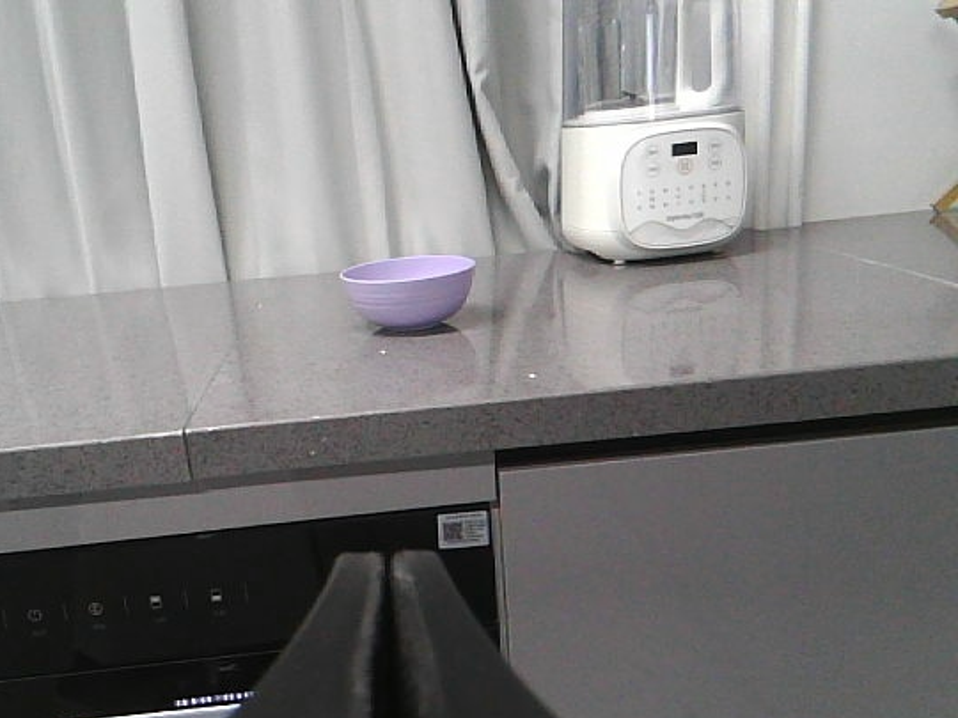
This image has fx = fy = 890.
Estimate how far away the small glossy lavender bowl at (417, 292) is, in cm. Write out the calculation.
Real span ≈ 11.4 cm
Edge pixels: (350, 298), (468, 288)
Span in pixels = √((468 − 350)² + (298 − 288)²) = 118 px
Distance = focal length × real span / span in pixels = 890 × 11.4 / 118 = 86.0 cm
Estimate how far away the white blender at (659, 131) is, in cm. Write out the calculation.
Real span ≈ 20.9 cm
Edge pixels: (563, 131), (742, 131)
Span in pixels = 742 − 563 = 179 px
Distance = focal length × real span / span in pixels = 890 × 20.9 / 179 = 103.9 cm
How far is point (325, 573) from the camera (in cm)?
71.0
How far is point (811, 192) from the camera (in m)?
1.259
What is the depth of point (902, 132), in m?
1.236
